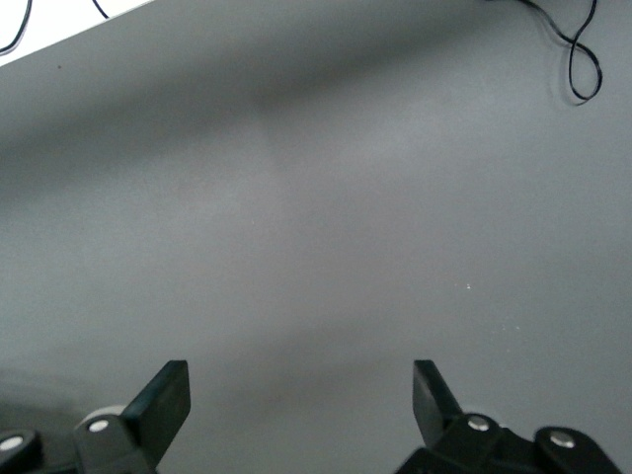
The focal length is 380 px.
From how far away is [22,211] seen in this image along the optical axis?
572mm

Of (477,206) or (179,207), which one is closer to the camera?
(477,206)

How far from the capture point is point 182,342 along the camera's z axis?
569mm

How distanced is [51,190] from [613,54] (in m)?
0.787

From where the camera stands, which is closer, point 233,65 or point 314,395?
point 233,65

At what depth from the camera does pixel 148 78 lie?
0.533m

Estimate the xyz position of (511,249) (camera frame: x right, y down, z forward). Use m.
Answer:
(0.258, 0.015, 0.510)

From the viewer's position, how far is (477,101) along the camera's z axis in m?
0.494

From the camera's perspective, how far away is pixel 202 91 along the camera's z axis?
0.527 metres

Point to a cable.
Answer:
(578, 49)

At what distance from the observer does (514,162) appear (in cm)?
49.7

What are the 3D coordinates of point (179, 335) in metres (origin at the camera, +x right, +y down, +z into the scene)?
(-0.208, 0.144, 0.568)

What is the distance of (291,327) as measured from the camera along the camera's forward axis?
550 millimetres

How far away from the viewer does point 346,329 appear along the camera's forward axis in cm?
54.3

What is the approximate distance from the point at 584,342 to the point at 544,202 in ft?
0.651

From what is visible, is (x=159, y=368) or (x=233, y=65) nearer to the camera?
(x=233, y=65)

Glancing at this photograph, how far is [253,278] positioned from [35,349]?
0.374 m

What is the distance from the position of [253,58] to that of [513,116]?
1.155 feet
